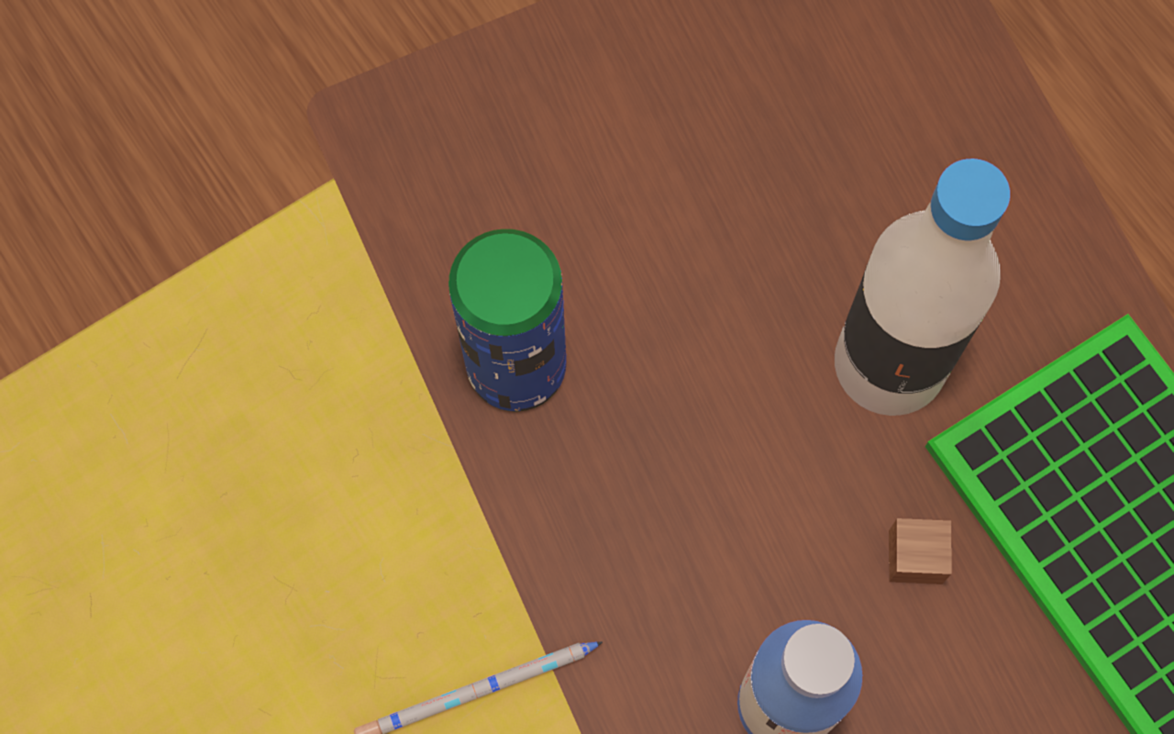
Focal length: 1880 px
> Depth reading at the cube at (920, 551)? Answer in inches. Answer in a sentence.
From the viewpoint of this photo, the cube at (920, 551) is 37.1 inches away.
> Depth to pixel (548, 339), please. Answer in inches. Answer in a sentence.
Looking through the camera, pixel (548, 339) is about 35.6 inches away.
> Work out whether the bottle at (924, 294) or pixel (328, 238) is the more distant one. Answer in a sentence.
Seen from the camera, of the bottle at (924, 294) and pixel (328, 238) the further one is pixel (328, 238).
> Give me the direct distance from the can at (510, 317) to pixel (853, 266). Answer in inches. Answer in a sentence.
Going straight from the can at (510, 317) to pixel (853, 266) covers 9.3 inches.
> I'm wondering how far the cube at (920, 551) is from the pen at (477, 689). Answer in inches. Answer in a sentence.
distance from the pen at (477, 689) to the cube at (920, 551) is roughly 9.1 inches
> Is distance camera to the can at (510, 317) smaller than 20 inches? Answer yes or no.
no
> Can you tell how far the pen at (477, 689) is from the camera? Answer in inches. Answer in a sentence.
Along the camera's viewing axis, the pen at (477, 689) is 37.1 inches out.
> Tell me how far into the scene pixel (79, 530) sits, measured from the camera. Answer in inches. Answer in a sentence.
Measured from the camera, pixel (79, 530) is 38.4 inches away.
